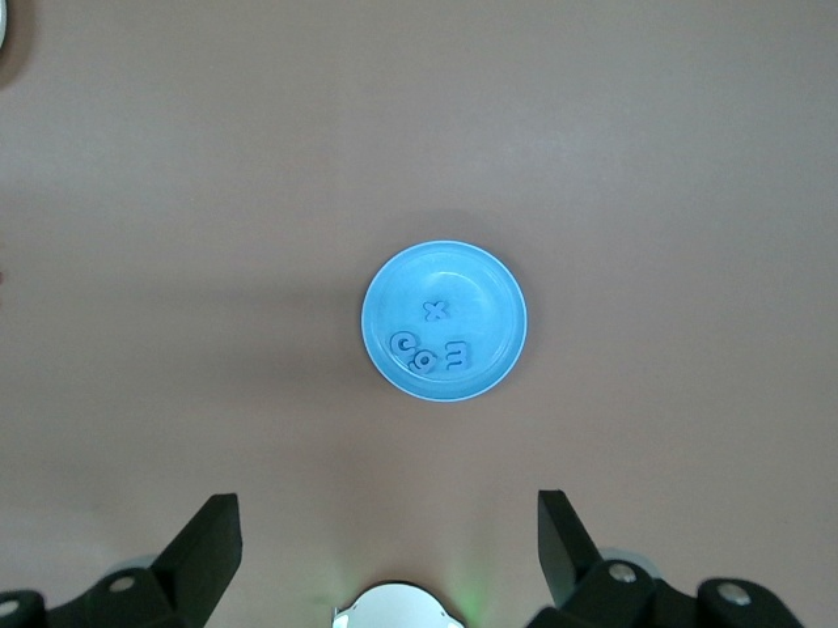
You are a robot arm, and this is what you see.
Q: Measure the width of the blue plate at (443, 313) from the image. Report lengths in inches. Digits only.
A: 7.7
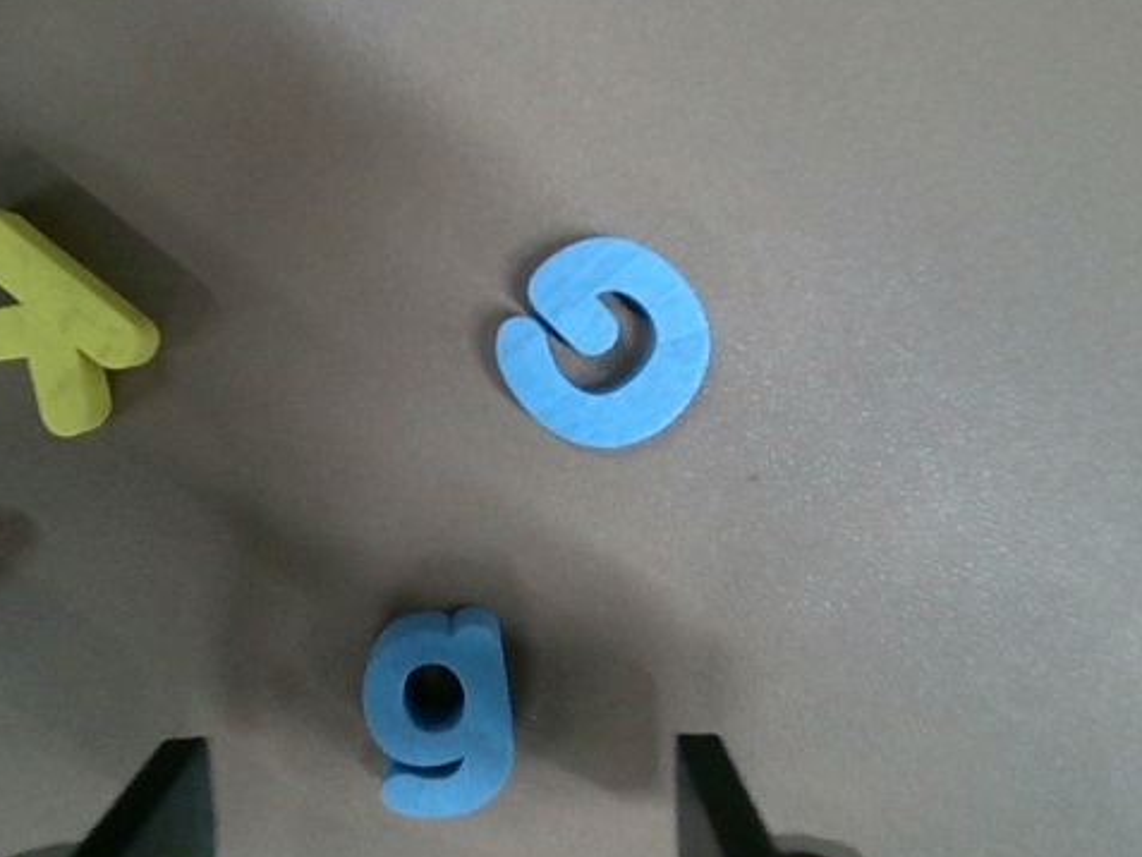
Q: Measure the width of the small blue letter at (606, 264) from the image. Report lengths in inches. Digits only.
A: 1.2
